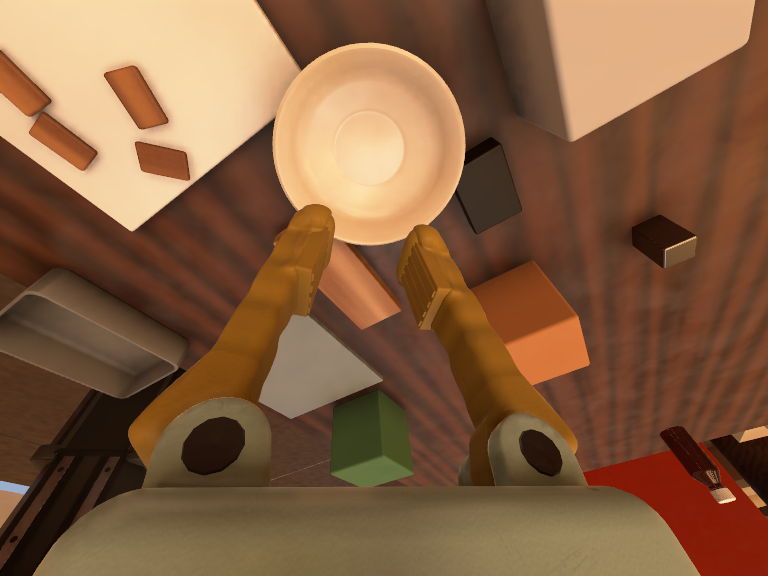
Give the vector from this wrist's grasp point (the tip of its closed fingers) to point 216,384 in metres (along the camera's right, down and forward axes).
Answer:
(-0.026, 0.038, -0.073)

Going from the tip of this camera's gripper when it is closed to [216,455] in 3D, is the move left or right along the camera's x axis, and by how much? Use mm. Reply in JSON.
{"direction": "left", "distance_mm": 20}

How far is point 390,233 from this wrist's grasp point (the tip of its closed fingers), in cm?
9.9

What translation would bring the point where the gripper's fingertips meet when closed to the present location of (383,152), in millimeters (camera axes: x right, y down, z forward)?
(7, -77, 80)

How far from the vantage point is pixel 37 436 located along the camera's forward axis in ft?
6.24

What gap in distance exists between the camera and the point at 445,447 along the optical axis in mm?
570

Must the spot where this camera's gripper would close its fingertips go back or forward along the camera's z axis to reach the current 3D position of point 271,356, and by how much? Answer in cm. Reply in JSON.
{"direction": "back", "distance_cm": 5.3}

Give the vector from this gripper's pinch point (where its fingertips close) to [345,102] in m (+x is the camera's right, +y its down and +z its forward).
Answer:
(-0.017, -0.098, 0.055)

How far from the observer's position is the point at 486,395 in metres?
0.08

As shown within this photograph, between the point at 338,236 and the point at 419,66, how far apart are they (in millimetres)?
114

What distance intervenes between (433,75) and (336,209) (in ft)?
0.35

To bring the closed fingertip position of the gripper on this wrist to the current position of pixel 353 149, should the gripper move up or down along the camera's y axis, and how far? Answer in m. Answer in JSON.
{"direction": "up", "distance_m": 0.078}

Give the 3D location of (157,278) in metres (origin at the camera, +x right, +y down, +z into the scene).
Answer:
(-0.207, -0.009, 0.275)

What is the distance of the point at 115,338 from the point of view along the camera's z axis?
315mm

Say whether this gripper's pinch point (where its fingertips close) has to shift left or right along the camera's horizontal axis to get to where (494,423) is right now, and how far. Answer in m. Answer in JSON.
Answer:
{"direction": "right", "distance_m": 0.035}

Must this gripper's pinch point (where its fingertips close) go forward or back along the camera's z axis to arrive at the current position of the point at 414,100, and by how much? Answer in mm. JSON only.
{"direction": "forward", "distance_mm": 55}

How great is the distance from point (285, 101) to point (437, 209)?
114 mm

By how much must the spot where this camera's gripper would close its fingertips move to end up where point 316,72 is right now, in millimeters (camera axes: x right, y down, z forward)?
(-29, -96, 26)

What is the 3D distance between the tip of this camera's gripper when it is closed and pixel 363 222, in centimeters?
10.6

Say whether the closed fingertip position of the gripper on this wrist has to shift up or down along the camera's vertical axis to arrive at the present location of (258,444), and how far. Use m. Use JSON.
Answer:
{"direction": "down", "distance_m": 0.046}
